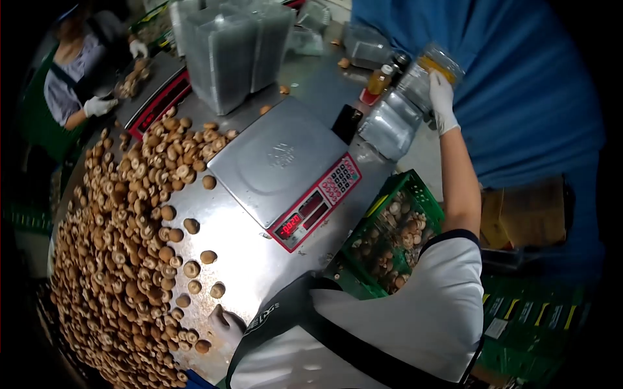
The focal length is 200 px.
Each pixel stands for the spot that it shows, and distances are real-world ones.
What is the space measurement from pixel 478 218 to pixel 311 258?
432 millimetres

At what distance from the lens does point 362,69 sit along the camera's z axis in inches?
27.61

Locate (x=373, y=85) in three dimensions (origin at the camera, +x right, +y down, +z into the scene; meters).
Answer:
(0.218, -0.366, 0.566)

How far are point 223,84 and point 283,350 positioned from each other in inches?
22.13

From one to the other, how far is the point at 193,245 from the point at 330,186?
0.422m

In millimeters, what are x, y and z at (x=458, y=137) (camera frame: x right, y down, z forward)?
(289, -111, 293)

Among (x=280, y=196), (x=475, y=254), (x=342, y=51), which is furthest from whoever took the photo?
(x=342, y=51)

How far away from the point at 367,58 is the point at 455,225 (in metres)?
0.664

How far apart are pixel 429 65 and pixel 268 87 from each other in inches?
23.35

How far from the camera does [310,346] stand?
0.202 m

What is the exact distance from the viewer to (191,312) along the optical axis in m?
0.447

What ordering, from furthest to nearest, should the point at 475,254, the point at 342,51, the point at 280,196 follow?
the point at 342,51 → the point at 280,196 → the point at 475,254

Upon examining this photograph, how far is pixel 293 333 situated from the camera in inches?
9.07

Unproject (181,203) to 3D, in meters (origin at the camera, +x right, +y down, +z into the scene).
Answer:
(-0.376, 0.027, 0.505)

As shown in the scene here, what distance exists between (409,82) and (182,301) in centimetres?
105.6

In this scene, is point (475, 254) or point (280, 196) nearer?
point (475, 254)

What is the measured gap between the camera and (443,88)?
31.6 cm

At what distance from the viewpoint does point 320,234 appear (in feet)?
1.832

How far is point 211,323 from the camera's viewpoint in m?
0.422

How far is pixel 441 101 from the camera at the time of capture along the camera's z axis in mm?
317

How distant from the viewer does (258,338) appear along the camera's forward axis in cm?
26.3
